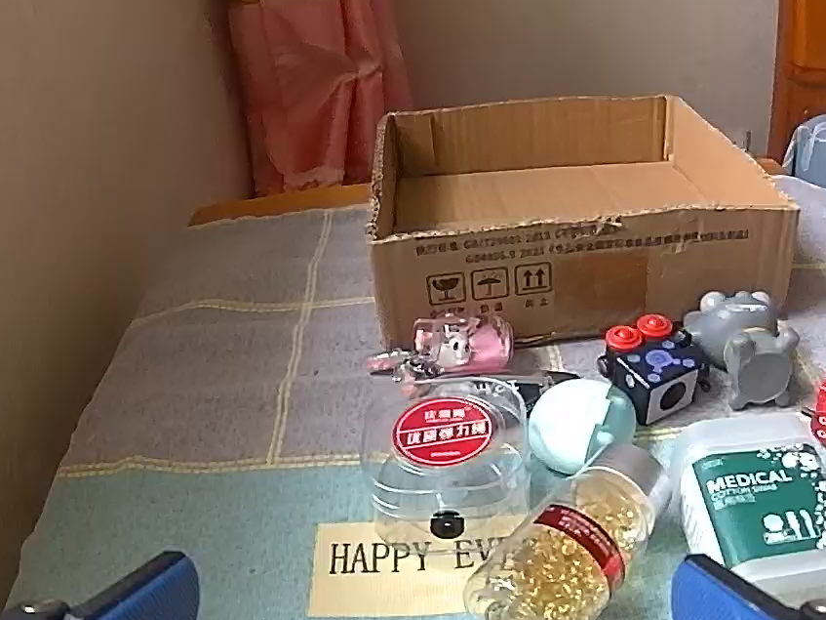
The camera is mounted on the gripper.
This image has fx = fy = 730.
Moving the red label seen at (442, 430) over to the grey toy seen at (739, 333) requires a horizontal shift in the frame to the right.
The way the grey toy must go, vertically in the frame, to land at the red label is down.
